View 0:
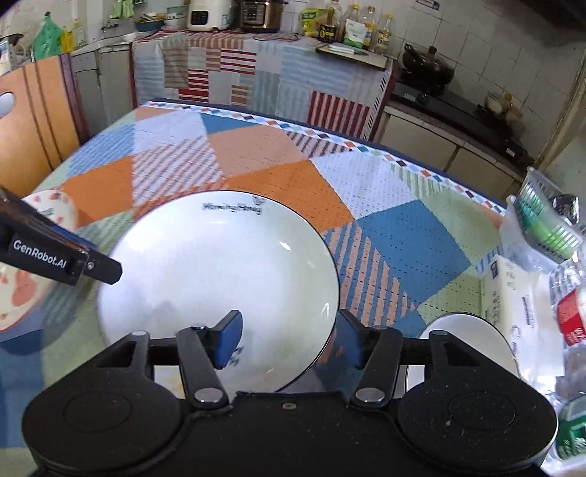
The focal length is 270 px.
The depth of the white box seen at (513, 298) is 7.8 inches.
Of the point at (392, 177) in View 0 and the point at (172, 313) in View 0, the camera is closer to the point at (172, 313) in View 0.
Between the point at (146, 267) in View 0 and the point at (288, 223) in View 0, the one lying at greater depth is the point at (288, 223) in View 0.
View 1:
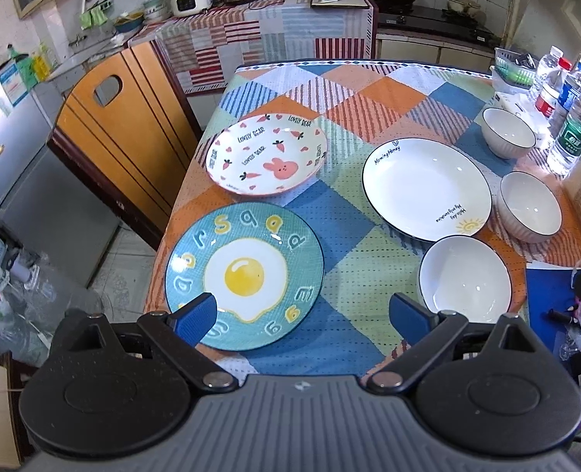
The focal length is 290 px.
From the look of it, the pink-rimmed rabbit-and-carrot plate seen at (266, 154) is 18.5 inches from the camera.
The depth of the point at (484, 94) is 21.4 inches.
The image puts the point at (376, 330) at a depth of 12.0 inches.
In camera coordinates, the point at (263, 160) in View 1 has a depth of 18.3 inches.
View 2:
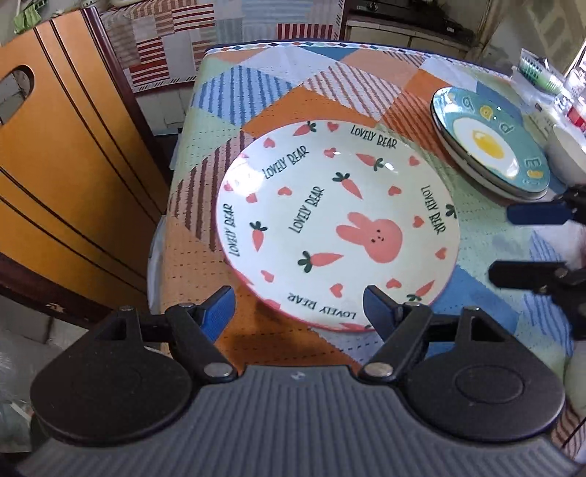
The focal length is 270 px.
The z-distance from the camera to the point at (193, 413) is 1.7 inches.
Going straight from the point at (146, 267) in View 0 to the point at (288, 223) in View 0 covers 5.2 inches.
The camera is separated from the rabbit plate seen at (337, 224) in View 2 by 8.9 inches.
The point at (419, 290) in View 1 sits 10.5 inches from the camera.
